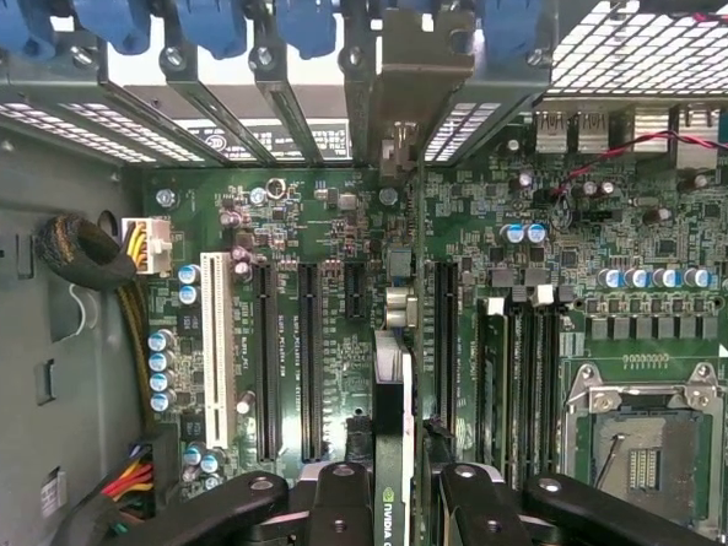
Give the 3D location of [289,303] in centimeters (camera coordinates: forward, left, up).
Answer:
(22.0, 3.4, -1.4)

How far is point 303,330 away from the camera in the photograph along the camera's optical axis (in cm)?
22.0

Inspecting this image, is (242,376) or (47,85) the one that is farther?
(242,376)

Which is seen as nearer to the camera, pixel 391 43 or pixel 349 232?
pixel 391 43

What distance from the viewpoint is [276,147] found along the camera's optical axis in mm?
185

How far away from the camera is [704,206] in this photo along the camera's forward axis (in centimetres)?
21.9

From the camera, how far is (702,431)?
22.2 centimetres

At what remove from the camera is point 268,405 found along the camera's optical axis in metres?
0.220

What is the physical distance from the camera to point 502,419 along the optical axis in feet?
0.726

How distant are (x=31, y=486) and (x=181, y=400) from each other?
2.75 inches

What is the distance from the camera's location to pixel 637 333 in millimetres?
216

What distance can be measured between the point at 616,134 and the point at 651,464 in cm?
15.4

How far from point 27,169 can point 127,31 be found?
0.269 feet

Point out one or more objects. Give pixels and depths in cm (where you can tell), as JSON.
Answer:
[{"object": "gpu", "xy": [393, 442]}, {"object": "motherboard", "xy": [597, 247], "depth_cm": 21.9}]

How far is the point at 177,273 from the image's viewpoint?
8.64 inches

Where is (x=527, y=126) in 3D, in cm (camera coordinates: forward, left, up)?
(20.3, -6.9, 6.2)

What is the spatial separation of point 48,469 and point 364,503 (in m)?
0.131
